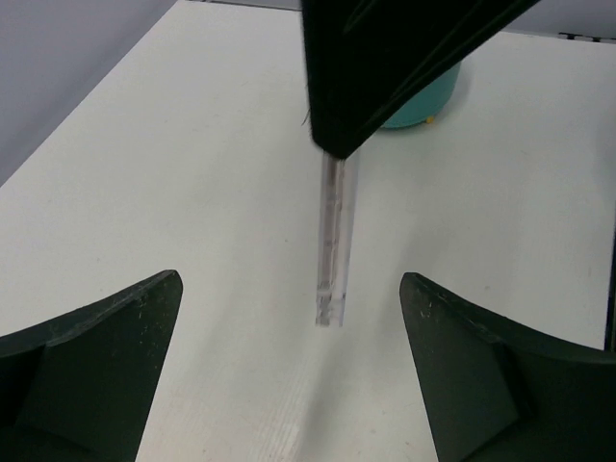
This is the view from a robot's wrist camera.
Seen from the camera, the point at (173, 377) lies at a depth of 34 cm.
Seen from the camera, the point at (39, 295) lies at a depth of 40 cm.
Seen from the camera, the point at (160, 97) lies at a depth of 54 cm.
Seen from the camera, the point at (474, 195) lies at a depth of 38 cm.
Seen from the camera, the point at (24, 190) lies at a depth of 49 cm.
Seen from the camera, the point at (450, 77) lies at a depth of 39 cm.
